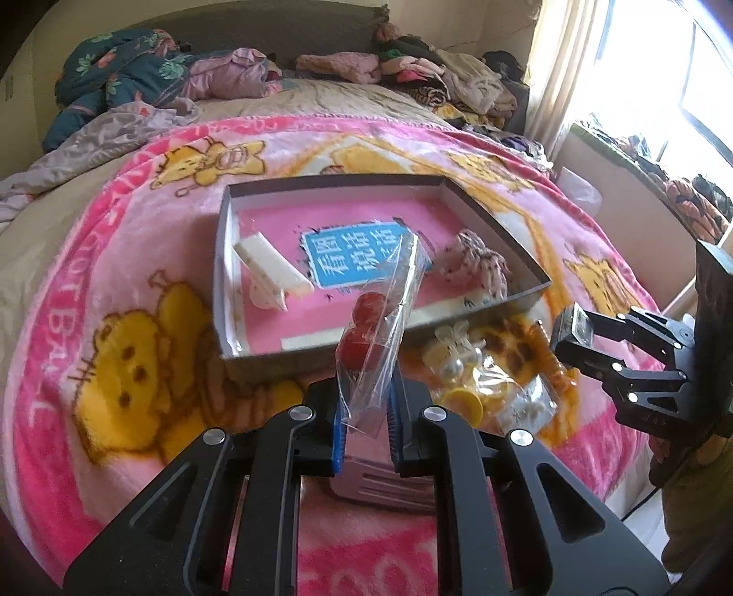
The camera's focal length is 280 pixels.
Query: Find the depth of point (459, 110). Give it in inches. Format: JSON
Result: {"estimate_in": 55.4}
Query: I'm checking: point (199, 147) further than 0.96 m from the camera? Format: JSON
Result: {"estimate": false}
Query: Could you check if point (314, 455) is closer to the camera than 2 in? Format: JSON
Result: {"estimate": false}
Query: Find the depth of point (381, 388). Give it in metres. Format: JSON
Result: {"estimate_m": 0.097}
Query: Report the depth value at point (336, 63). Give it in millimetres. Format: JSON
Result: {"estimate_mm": 1165}
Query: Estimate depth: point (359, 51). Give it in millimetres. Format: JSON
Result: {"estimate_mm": 1356}
